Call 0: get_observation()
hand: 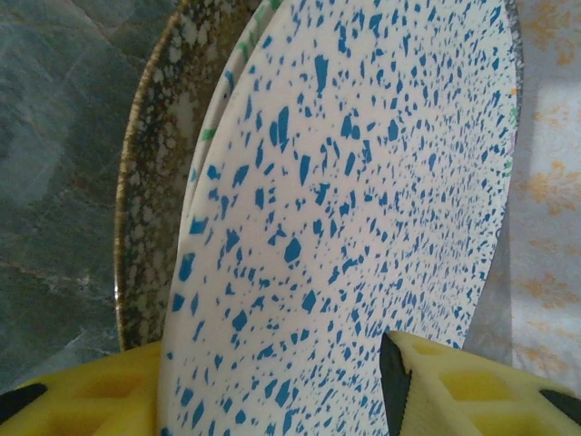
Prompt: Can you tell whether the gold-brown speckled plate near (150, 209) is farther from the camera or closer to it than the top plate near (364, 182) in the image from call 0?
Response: closer

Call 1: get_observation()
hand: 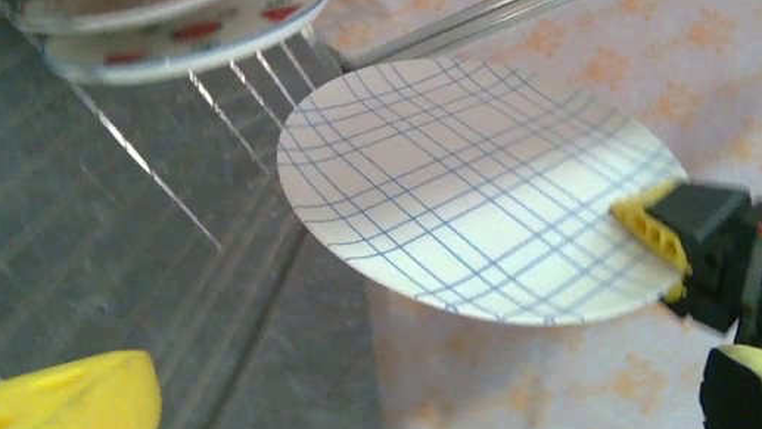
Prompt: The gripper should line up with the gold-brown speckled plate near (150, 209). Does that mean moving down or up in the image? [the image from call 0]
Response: up

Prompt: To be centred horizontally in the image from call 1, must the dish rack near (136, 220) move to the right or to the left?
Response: right

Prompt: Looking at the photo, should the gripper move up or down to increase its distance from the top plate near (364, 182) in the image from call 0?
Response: down

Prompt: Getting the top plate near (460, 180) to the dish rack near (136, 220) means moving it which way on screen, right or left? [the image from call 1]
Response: left

